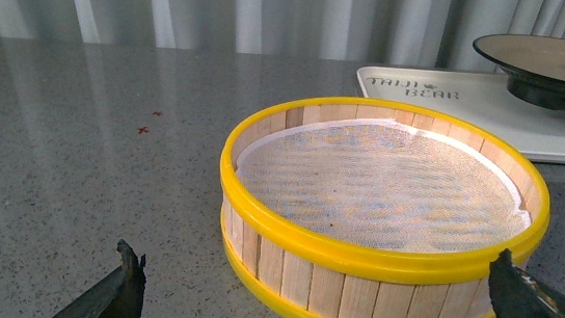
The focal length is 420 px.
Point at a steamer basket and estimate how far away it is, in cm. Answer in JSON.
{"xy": [360, 295], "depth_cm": 21.5}
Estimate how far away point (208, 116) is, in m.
0.498
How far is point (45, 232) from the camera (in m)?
0.305
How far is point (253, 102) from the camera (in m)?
0.547
